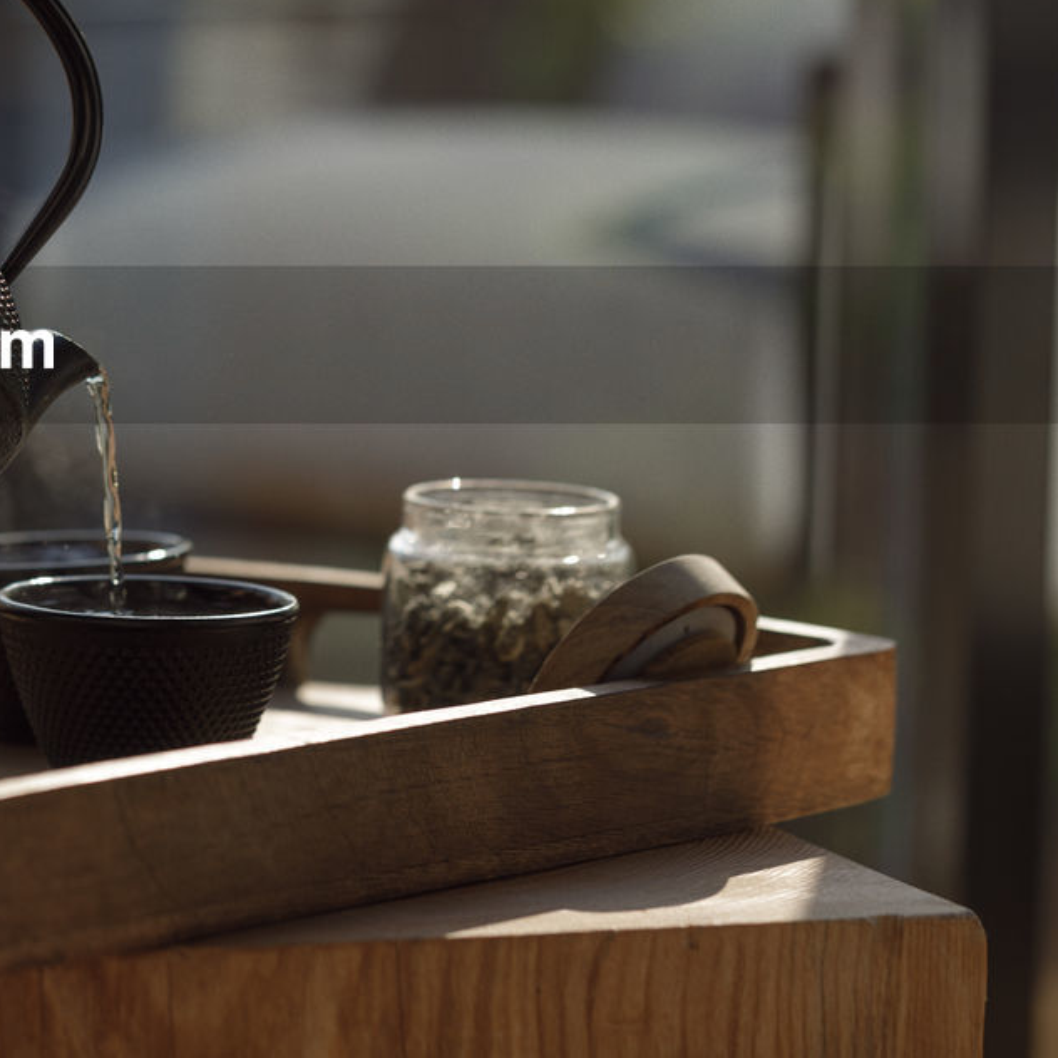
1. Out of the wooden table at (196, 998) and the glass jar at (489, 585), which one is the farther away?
the glass jar
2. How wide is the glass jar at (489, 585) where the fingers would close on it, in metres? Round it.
0.06m
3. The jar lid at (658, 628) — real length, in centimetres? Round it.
6cm
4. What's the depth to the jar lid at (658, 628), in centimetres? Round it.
80cm
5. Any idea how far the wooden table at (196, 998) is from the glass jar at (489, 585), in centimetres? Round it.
22cm
